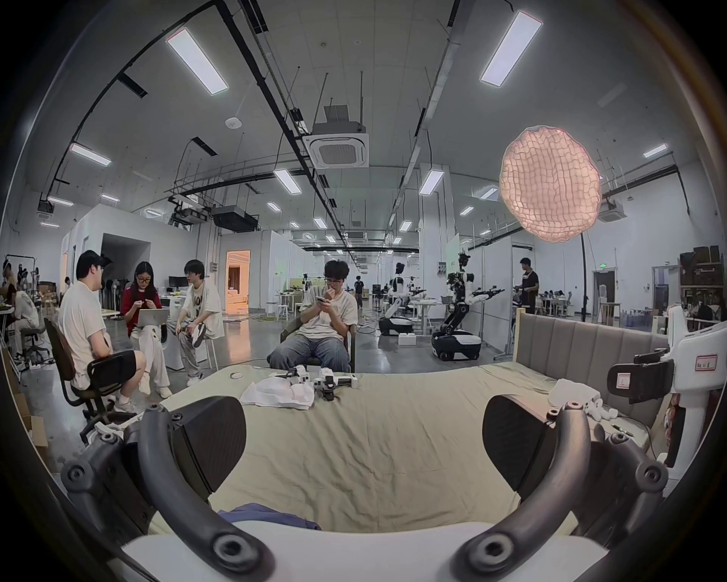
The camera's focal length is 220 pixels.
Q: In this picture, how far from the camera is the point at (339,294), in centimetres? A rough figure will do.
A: 193 cm
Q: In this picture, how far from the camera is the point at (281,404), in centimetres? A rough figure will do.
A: 80 cm
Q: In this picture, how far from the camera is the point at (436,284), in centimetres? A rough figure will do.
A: 614 cm
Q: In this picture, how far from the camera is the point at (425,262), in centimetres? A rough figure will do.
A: 631 cm
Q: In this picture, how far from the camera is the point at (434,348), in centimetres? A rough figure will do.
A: 293 cm
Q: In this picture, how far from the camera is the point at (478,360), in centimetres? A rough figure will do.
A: 273 cm
